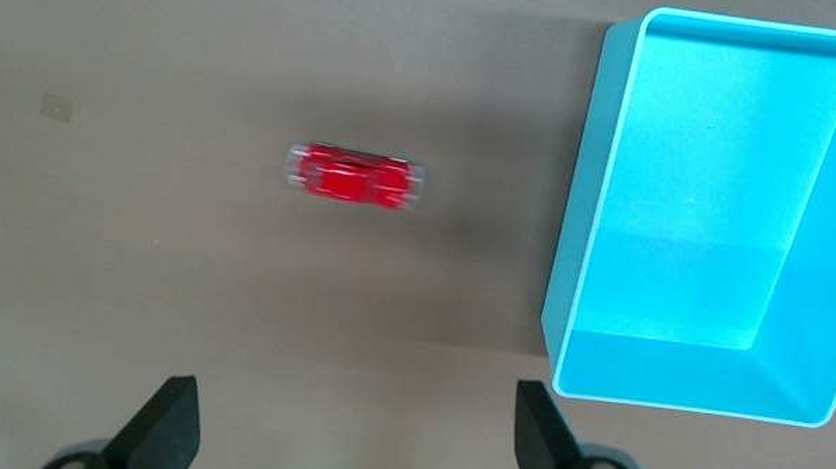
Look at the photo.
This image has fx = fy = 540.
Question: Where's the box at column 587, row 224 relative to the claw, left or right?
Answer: right

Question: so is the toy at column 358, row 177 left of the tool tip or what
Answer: yes

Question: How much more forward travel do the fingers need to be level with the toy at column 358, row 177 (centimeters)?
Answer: 32.9 cm

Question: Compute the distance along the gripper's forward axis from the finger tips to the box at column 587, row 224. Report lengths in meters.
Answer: 0.271 m

